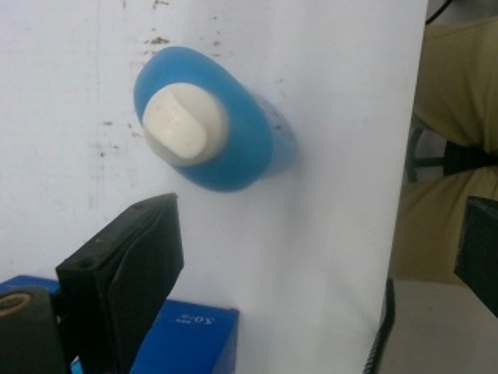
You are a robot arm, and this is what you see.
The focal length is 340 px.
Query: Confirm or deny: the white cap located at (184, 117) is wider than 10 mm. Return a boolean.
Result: True
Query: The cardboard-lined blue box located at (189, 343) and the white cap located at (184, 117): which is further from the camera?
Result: It would be the cardboard-lined blue box.
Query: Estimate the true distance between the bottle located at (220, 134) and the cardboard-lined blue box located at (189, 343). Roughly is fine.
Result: 0.22 m
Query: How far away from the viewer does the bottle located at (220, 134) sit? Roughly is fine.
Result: Looks like 0.13 m.
